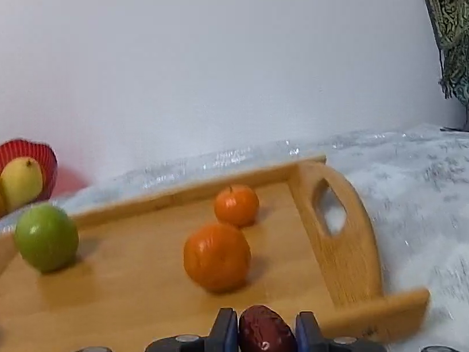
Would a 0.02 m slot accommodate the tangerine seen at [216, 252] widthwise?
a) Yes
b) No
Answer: b
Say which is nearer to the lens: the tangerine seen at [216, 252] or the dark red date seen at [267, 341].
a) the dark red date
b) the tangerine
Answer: a
